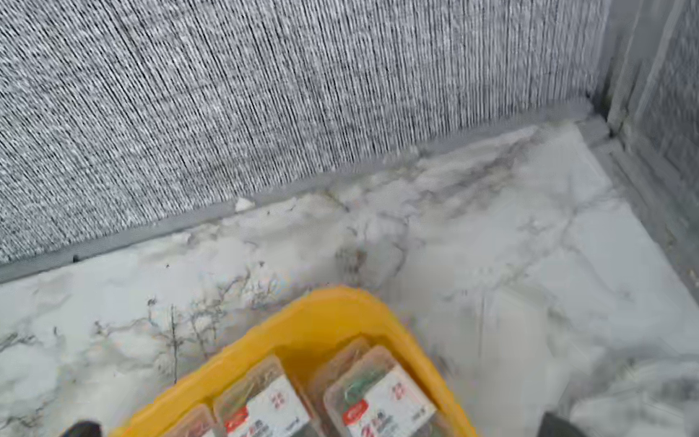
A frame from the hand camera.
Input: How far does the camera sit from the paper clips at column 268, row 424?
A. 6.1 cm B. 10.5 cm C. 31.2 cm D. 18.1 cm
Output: C
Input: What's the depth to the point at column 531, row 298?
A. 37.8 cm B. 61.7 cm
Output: A
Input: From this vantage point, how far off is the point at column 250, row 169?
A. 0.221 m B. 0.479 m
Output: B
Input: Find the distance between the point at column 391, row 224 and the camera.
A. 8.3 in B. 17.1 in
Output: B
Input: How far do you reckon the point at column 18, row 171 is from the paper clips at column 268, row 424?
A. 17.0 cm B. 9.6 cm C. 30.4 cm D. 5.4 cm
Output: C
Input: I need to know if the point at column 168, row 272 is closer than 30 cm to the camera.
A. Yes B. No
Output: B
